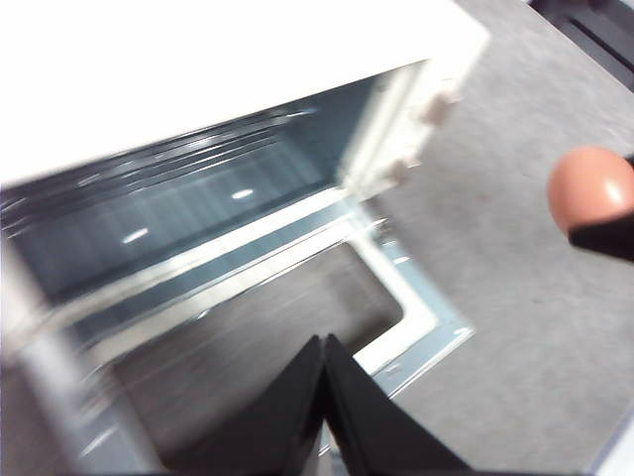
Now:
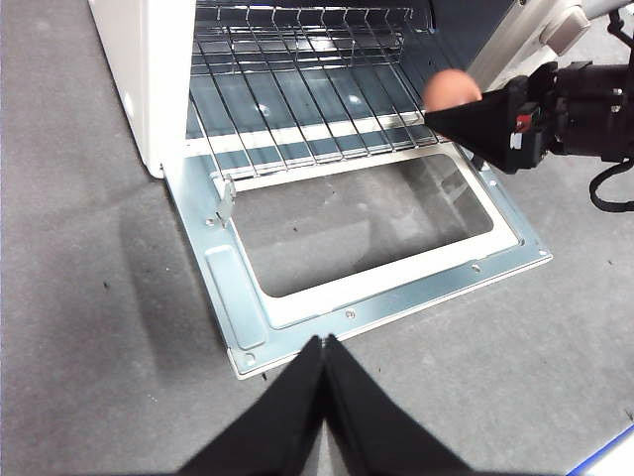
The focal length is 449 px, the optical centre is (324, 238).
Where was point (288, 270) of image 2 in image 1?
[194, 420]
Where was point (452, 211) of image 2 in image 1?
[367, 291]
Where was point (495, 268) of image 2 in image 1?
[417, 361]
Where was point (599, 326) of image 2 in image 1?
[535, 380]
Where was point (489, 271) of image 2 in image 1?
[411, 366]
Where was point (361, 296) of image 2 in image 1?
hidden
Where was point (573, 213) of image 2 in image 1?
[492, 256]
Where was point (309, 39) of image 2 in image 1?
[185, 137]
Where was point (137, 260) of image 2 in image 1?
[17, 462]
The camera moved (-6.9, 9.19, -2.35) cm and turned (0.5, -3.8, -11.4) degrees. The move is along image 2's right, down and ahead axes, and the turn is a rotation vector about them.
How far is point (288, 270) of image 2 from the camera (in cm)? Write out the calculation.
Match in image 1: (194, 420)
Lens distortion: small
With the camera's turn undone = (194, 420) rotated by (-0.5, 3.8, 11.4) degrees = (192, 395)
Disparity in y = 395 - 270 = 125 px
Pixels from centre = 395 - 238 = 157 px
Depth = (focal length × move down - pixels from centre × move ahead) / disparity = (449 × 9.19 - 157 × (-2.35)) / 125 = (4126.31 - (-368.95)) / 125 = 4495.26 / 125 = 36.0 cm
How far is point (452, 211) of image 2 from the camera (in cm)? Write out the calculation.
Match in image 1: (367, 291)
Lens distortion: small
With the camera's turn undone = (367, 291) rotated by (-0.5, 3.8, 11.4) degrees = (385, 306)
Disparity in y = 306 - 211 = 95 px
Pixels from centre = 306 - 238 = 68 px
Depth = (focal length × move down - pixels from centre × move ahead) / disparity = (449 × 9.19 - 68 × (-2.35)) / 95 = (4126.31 - (-159.8)) / 95 = 4286.11 / 95 = 45.1 cm
